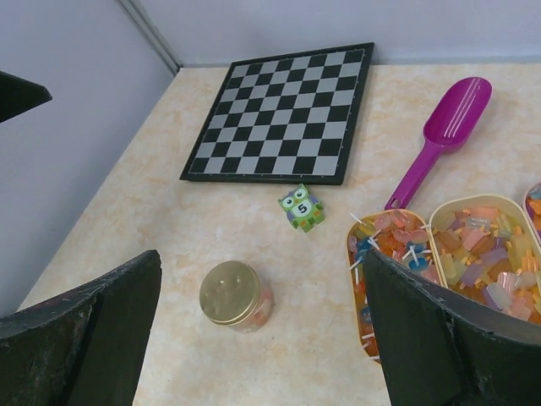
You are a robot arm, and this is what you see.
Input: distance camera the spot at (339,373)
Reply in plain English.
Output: Relative to the camera, the spot at (339,373) sits at a depth of 0.433 m.
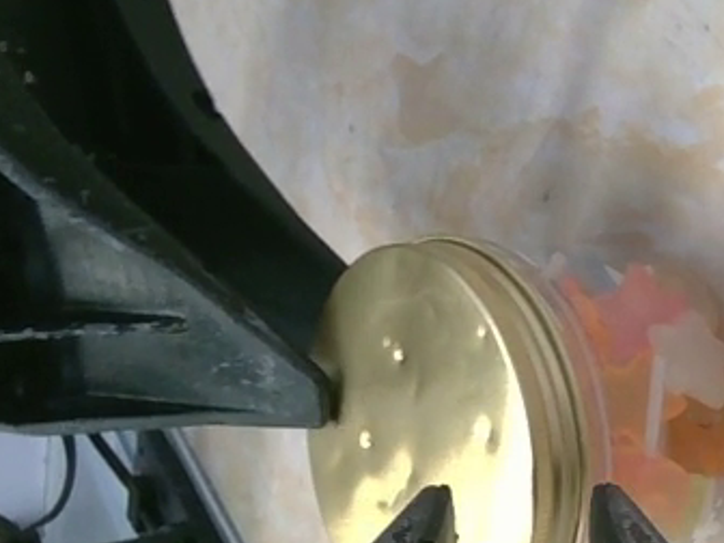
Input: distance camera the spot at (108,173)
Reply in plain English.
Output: Relative to the camera, the spot at (108,173) sits at a depth of 0.259 m.
